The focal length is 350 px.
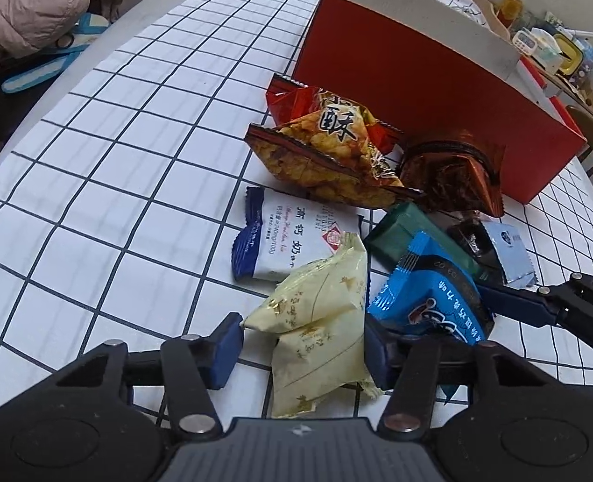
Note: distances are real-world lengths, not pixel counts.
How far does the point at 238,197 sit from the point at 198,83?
12.7 cm

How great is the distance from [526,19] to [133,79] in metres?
1.27

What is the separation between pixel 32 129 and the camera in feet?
0.64

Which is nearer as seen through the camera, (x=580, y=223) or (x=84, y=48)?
(x=580, y=223)

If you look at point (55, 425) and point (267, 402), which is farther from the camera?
point (267, 402)

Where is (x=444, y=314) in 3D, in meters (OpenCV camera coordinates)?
(0.074, 0.037, 0.162)

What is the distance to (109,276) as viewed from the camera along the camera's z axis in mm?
164

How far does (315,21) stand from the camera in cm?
22.0

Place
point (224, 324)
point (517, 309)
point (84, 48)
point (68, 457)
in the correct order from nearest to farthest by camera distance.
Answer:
point (68, 457)
point (224, 324)
point (517, 309)
point (84, 48)

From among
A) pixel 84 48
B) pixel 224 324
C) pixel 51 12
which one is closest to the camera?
pixel 224 324

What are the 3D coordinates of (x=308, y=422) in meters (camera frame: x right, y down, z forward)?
(0.002, 0.035, 0.061)

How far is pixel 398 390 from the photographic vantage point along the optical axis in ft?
0.24

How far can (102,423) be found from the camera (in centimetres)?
5.4

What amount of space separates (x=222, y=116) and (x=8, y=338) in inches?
8.32

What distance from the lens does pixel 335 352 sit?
0.13m

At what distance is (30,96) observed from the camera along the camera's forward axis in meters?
0.58

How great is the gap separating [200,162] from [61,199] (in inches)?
3.74

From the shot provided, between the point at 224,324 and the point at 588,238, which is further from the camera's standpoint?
the point at 588,238

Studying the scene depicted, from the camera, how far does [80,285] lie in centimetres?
15.5

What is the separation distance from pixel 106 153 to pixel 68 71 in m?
0.13

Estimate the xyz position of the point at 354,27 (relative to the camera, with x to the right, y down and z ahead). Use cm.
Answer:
(4.2, -15.4, 21.7)

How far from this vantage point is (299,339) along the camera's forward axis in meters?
0.14

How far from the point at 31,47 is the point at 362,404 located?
3.087 feet
